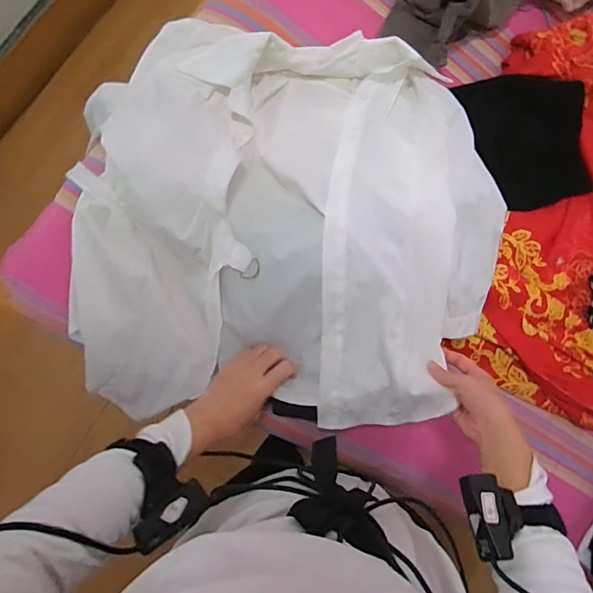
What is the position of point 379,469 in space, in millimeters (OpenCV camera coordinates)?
(134, 261, 684)

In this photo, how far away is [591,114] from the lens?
667 millimetres

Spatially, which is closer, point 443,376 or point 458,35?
point 443,376

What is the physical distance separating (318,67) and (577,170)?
490 mm

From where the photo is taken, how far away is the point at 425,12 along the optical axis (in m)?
0.641

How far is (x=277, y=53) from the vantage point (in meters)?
0.571

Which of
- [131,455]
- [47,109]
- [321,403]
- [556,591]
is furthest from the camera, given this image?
[47,109]

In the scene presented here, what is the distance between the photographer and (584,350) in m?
0.754

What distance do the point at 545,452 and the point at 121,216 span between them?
2.647ft

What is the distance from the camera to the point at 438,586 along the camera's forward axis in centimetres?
45.1

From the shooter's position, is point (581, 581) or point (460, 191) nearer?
point (581, 581)

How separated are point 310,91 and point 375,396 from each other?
45.8cm

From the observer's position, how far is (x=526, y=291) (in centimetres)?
69.5

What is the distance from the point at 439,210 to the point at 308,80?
29.7cm

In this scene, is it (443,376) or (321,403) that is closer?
(443,376)

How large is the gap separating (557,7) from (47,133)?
176.2 cm

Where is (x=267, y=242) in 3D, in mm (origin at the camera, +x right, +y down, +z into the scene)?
(-34, -72, 548)

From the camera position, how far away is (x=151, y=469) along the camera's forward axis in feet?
1.608

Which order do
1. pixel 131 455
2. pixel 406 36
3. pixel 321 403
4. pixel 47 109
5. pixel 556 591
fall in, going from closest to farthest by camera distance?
pixel 556 591 → pixel 131 455 → pixel 321 403 → pixel 406 36 → pixel 47 109

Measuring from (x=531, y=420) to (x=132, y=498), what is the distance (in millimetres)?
645

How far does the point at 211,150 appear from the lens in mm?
543

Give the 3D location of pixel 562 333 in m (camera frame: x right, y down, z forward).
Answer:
(0.492, 0.068, 0.741)

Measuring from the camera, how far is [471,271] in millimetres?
586
